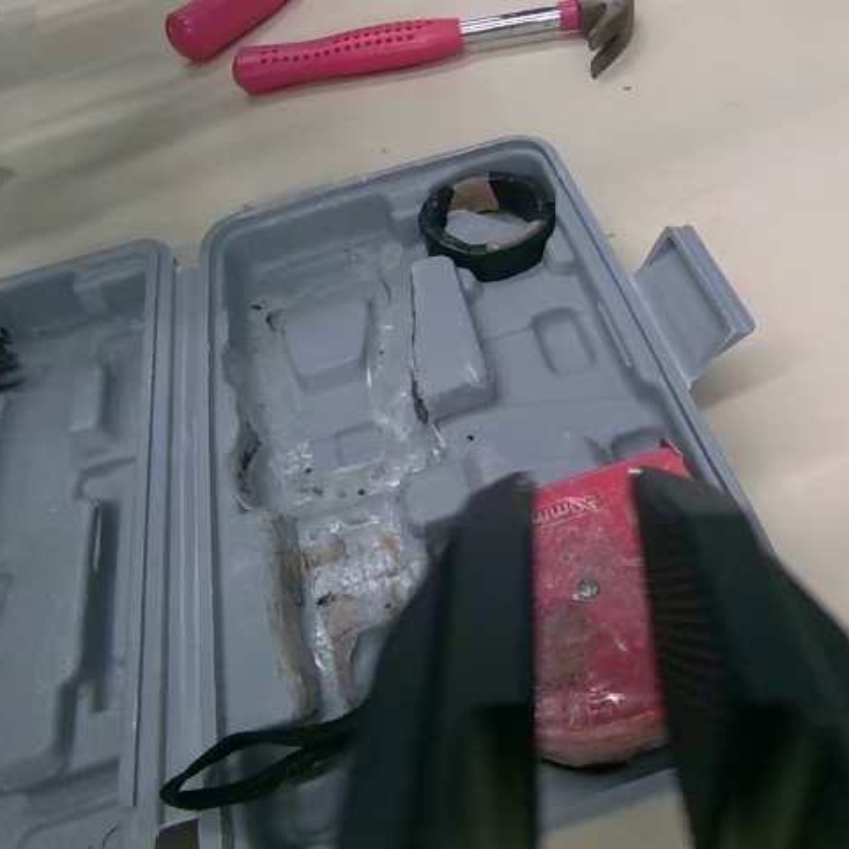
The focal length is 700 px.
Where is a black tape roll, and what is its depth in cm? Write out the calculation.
Location: (487, 193)
Edges: (429, 247), (555, 205)
Size in the image = √((555 − 429)² + (247 − 205)²) = 133 px
Actual size ≈ 4.3 cm
Depth = focal length × actual size ÷ size in the image = 700 × 4.3 ÷ 133 = 22.6 cm
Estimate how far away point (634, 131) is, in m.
0.269
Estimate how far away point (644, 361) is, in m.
0.182
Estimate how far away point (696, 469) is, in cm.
16.3
